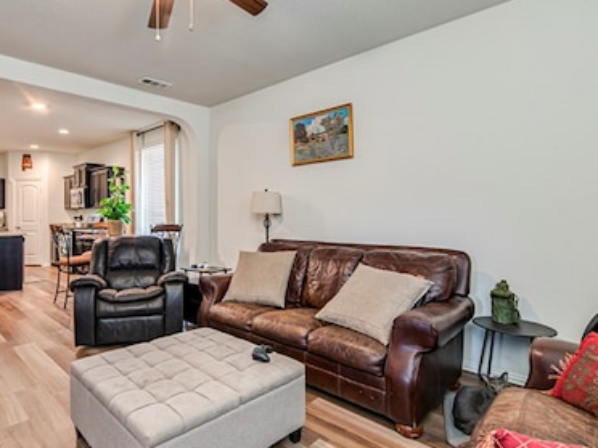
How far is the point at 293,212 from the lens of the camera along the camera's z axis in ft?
13.6

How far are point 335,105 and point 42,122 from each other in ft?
15.5

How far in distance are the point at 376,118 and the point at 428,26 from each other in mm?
765

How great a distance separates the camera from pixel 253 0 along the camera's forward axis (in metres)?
2.17

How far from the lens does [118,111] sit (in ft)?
16.4

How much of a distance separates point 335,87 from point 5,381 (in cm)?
372

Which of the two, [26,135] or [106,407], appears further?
[26,135]

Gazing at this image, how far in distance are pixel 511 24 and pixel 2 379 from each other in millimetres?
4427

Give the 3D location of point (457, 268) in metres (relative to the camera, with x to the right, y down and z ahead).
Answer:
(1.08, 0.33, 2.87)

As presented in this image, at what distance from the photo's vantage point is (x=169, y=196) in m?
5.34

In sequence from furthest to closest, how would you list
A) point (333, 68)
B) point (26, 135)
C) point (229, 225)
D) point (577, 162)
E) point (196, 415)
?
point (26, 135) → point (229, 225) → point (333, 68) → point (577, 162) → point (196, 415)

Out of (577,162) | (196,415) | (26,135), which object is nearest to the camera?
(196,415)

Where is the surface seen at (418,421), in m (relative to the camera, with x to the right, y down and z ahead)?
(0.64, 1.11, 2.21)

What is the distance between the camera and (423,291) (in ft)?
8.43

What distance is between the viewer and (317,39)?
3268 millimetres

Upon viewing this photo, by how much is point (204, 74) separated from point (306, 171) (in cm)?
145

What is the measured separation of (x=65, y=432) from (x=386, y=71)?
11.7 ft

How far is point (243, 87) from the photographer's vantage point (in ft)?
14.3

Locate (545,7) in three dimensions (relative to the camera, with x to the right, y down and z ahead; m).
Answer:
(1.57, -1.42, 2.79)

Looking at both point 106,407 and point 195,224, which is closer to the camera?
point 106,407

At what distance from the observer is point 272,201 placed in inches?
157

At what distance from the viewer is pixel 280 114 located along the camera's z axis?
4.27 meters

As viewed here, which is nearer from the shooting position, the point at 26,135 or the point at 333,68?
the point at 333,68
